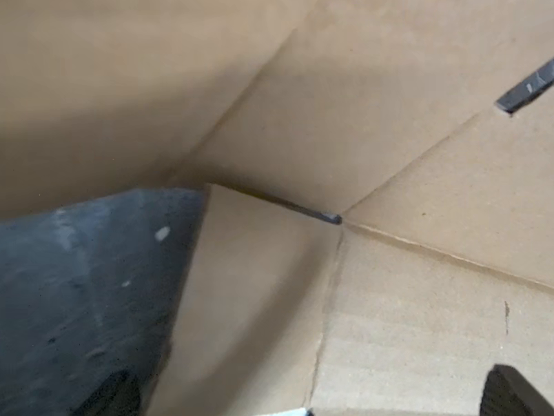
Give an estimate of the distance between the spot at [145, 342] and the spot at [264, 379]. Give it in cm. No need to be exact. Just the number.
3
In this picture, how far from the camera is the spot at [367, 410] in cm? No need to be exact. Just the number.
13
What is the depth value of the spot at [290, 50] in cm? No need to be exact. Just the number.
7
